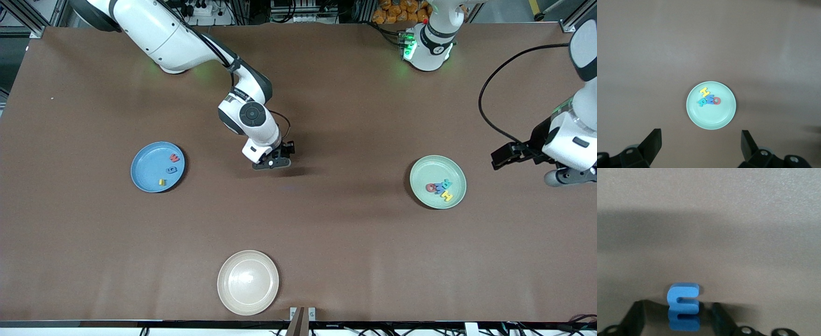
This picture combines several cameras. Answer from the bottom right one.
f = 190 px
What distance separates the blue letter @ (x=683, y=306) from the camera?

14.5 centimeters.

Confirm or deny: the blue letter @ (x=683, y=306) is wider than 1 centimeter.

Yep.

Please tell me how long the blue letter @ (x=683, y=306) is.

3.8 centimeters.

